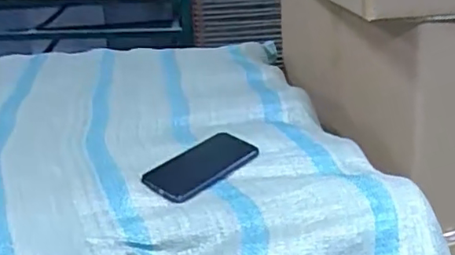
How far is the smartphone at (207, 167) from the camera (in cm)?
81.7
